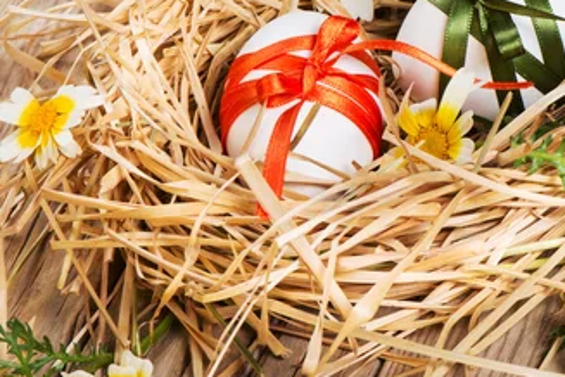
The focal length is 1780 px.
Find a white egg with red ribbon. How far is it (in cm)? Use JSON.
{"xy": [304, 102], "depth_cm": 44.6}
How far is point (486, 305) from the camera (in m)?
0.447
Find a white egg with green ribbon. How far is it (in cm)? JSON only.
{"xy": [519, 52], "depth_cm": 45.3}
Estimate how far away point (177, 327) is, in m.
0.462
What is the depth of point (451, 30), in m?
0.453
